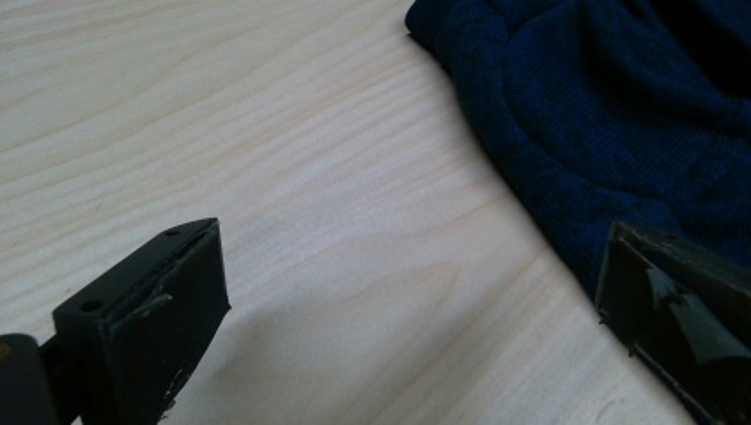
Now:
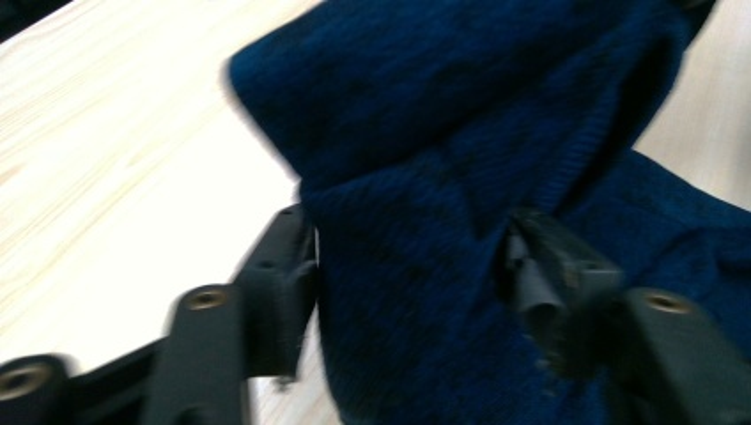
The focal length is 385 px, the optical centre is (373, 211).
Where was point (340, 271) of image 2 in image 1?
moved
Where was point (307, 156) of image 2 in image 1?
moved
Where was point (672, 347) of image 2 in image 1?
on the gripper
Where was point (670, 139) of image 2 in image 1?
out of view
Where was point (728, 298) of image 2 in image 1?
out of view
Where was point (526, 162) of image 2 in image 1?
moved
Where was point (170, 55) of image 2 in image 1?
out of view
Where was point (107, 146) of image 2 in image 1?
out of view
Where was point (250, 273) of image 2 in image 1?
on the gripper
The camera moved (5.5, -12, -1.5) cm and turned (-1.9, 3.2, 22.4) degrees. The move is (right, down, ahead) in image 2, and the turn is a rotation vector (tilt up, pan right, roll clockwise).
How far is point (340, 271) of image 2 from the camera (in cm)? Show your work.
Same point in image 1: it moved, so can't triangulate
Depth by eye ~ 8.8 cm
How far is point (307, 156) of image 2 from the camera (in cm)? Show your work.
Same point in image 1: it moved, so can't triangulate
Depth by eye ~ 8.6 cm
